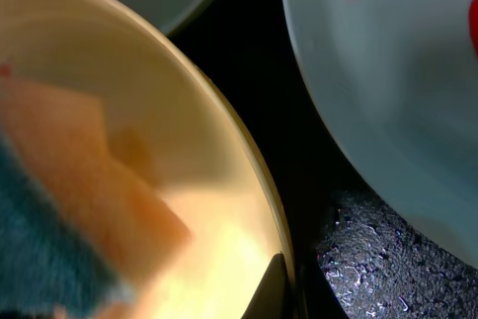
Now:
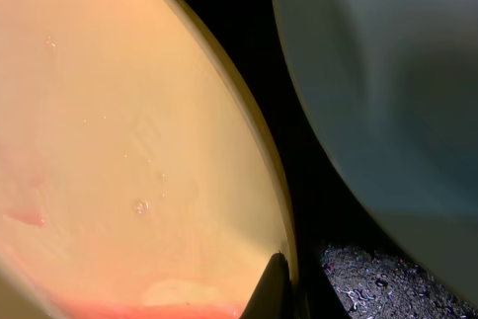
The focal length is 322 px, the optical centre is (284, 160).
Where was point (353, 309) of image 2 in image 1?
[359, 281]
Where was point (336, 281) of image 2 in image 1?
[343, 258]
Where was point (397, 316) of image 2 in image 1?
[398, 284]
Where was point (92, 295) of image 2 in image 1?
hidden
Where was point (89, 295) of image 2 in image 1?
hidden
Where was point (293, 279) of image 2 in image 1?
on the gripper
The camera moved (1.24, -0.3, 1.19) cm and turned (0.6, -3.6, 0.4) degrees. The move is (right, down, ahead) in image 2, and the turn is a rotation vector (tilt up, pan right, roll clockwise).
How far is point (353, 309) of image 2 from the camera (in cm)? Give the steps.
Same point in image 1: (359, 281)
Lens distortion: small
With the camera's turn undone = (359, 281) rotated by (-0.6, 3.6, -0.4) degrees = (382, 286)
Disparity in x = 382 - 353 = 29 px
Pixels from centre = 382 - 284 = 98 px
Depth = (focal length × move right - pixels from centre × move ahead) / disparity = (322 × 1.24 - 98 × 1.19) / 29 = (399.28 - 116.62) / 29 = 282.66 / 29 = 9.7 cm
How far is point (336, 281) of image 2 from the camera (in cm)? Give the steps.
Same point in image 1: (343, 258)
Lens distortion: small
With the camera's turn undone = (343, 258) rotated by (-0.6, 3.6, -0.4) degrees = (365, 263)
Disparity in x = 365 - 336 = 29 px
Pixels from centre = 365 - 284 = 81 px
Depth = (focal length × move right - pixels from centre × move ahead) / disparity = (322 × 1.24 - 81 × 1.19) / 29 = (399.28 - 96.39) / 29 = 302.89 / 29 = 10.4 cm
